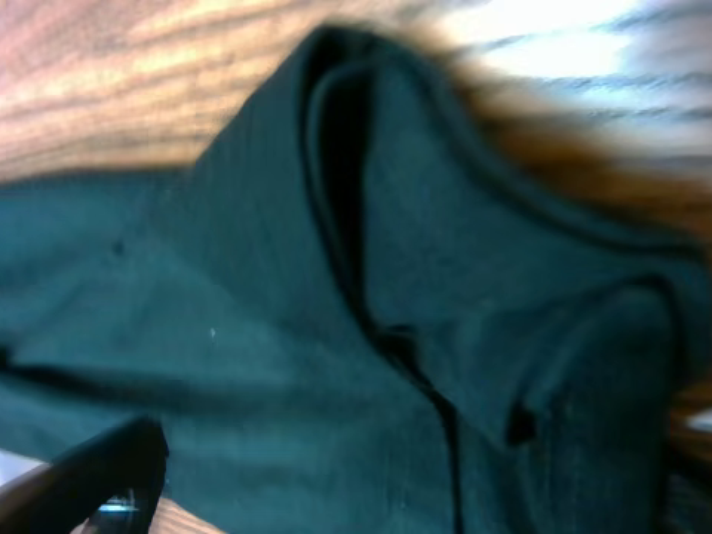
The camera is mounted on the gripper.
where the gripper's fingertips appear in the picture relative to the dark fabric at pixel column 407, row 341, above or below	below
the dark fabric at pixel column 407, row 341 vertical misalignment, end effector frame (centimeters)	up 1.1
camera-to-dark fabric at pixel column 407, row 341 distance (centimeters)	10.7
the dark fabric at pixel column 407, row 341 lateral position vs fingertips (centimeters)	right 0.6
